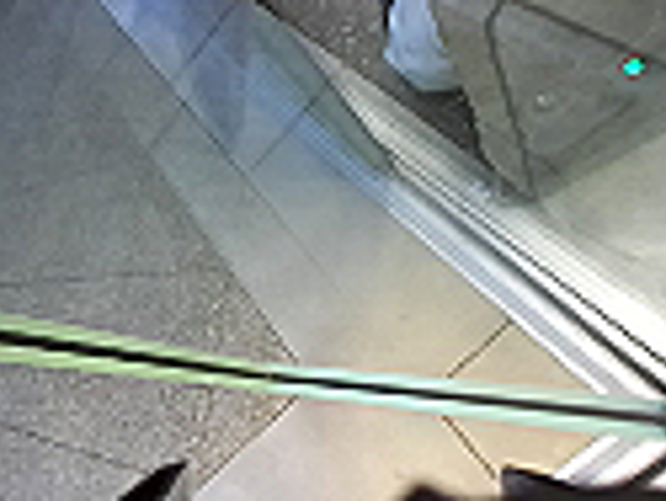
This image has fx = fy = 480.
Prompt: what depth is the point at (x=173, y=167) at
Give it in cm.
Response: 177 cm

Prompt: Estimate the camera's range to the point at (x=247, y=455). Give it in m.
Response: 1.27 m

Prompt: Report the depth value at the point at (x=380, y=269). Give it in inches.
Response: 49 in

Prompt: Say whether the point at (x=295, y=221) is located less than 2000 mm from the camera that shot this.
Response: Yes

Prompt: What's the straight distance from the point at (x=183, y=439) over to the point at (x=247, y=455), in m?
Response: 0.24 m

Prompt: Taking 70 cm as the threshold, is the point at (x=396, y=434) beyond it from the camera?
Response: Yes

